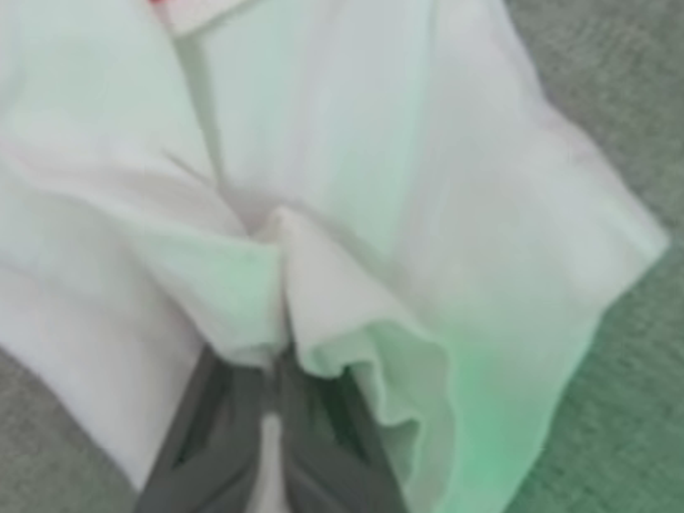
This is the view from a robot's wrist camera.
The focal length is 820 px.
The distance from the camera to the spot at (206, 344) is 8.9 centimeters.
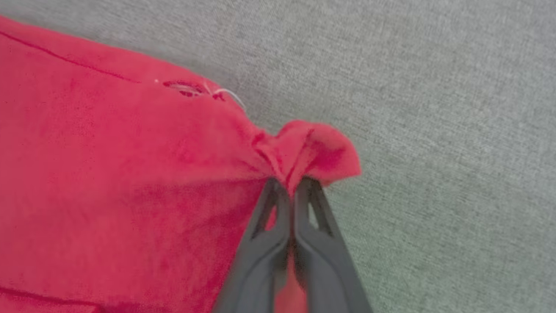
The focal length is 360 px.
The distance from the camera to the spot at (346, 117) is 15.5 centimeters.
